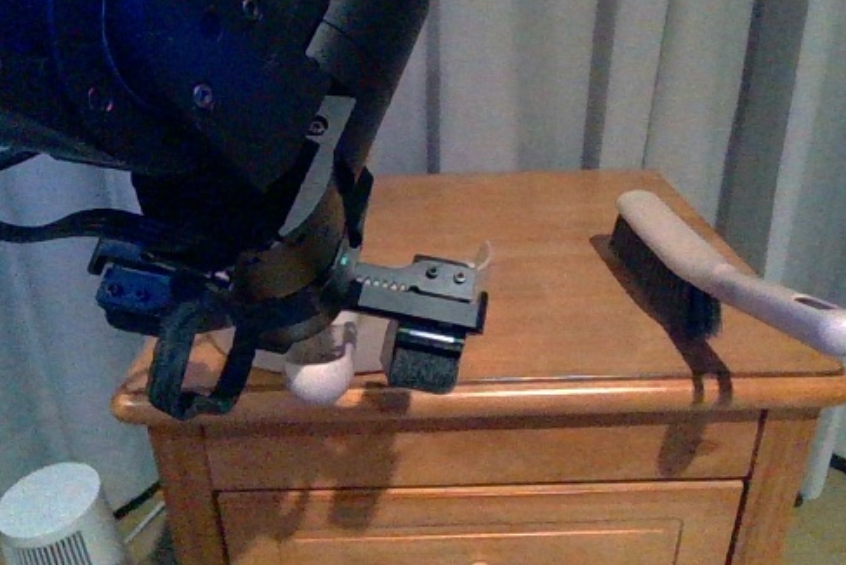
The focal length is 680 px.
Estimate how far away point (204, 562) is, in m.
0.531
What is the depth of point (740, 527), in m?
0.507
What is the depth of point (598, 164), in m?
0.846
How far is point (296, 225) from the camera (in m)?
0.189
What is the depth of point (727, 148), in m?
0.837
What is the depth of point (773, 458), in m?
0.488
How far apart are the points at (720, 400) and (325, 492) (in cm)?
28.0
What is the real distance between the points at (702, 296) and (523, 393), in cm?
14.4
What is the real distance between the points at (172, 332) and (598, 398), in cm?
35.2
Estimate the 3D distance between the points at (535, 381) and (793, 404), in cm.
18.7
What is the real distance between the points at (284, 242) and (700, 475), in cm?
42.9
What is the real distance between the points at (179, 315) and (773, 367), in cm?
39.0
